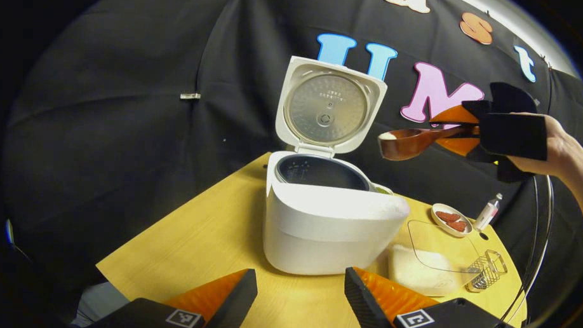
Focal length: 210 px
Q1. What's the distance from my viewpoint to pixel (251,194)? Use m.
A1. 0.554 m

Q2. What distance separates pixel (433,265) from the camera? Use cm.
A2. 34.4 cm

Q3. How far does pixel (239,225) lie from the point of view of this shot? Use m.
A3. 0.424 m

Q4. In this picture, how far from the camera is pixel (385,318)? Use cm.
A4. 6.3 cm

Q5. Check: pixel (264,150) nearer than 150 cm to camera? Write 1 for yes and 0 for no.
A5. 1

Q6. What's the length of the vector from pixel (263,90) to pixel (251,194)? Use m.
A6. 0.541 m

